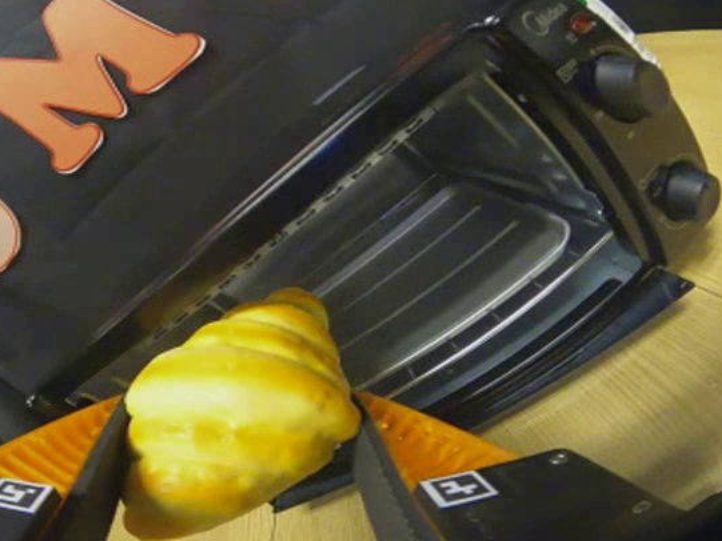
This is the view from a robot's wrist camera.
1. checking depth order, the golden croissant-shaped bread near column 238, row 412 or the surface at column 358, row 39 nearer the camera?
The golden croissant-shaped bread near column 238, row 412.
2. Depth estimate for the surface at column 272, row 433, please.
10.9cm.
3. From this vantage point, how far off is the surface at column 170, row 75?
59.4cm.
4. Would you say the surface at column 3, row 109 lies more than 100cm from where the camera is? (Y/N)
N.
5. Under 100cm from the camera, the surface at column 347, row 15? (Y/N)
Y.
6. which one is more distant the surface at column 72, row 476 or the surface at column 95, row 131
The surface at column 95, row 131.
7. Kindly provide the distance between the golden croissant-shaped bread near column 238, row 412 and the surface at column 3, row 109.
81.8cm.
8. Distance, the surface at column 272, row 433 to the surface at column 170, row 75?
69.7cm.
